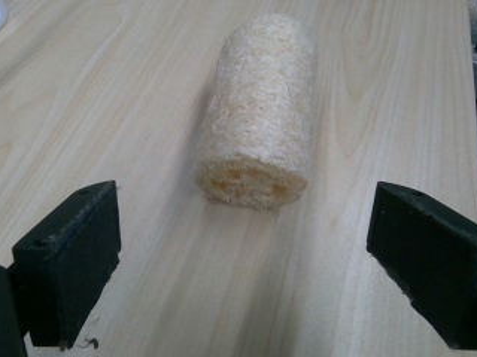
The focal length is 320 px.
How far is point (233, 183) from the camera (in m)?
0.13
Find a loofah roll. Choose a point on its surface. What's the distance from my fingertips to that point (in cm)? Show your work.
Where the fingertips would meet: at (245, 197), depth ≈ 11.2 cm
Loofah roll: at (258, 128), depth ≈ 11.7 cm
Forward = object depth − fingertip depth = 11.7 − 11.2 = 0.5 cm
Right of the fingertips ≈ 0.5 cm
Down from the fingertips ≈ -2.5 cm
Straight-line distance = √(forward² + right² + down²) = √(0.5² + 0.5² + (-2.5)²) = 2.6 cm
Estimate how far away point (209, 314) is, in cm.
13.0
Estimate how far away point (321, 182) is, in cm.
16.2
